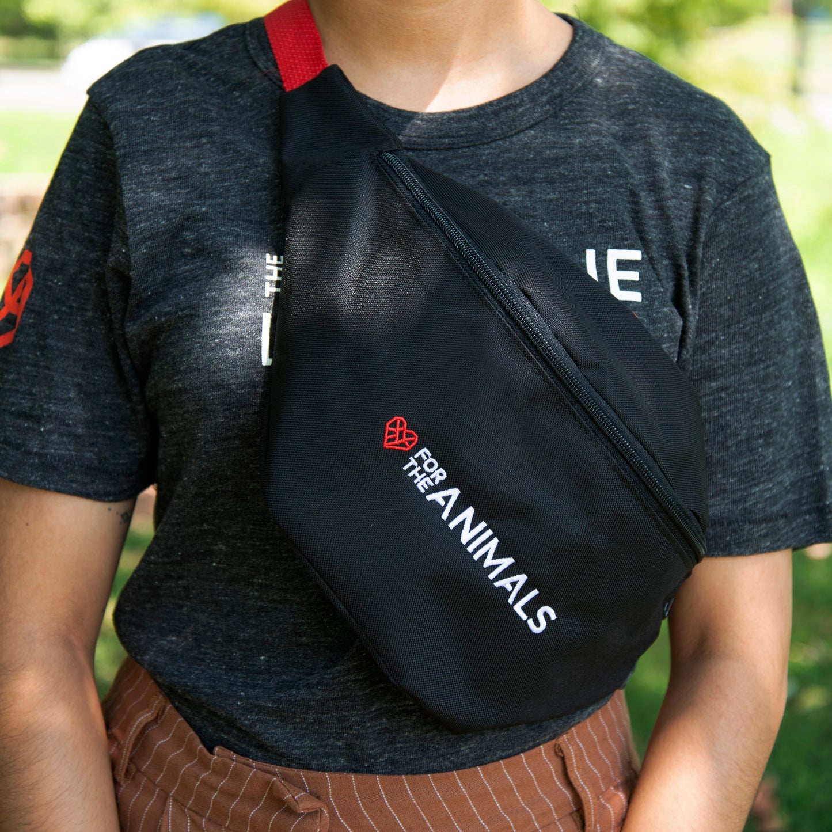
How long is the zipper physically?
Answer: 0.263 m
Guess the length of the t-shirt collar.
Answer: 0.190 m
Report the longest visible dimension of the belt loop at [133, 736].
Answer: 0.055 m
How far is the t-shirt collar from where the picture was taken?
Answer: 0.831 m
